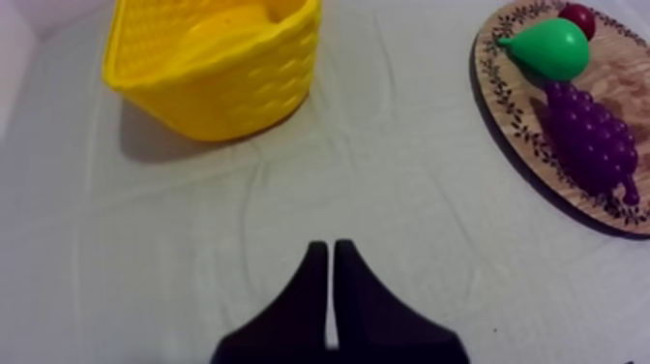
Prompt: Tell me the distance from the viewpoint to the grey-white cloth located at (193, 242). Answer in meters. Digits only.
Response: 0.305

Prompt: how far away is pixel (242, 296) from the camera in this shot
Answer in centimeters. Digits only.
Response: 27.8

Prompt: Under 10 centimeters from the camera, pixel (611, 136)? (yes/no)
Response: No.

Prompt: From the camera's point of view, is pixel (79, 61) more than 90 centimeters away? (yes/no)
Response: No.

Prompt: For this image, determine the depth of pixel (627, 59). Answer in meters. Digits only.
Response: 0.352

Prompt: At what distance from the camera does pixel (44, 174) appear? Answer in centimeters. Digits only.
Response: 36.8

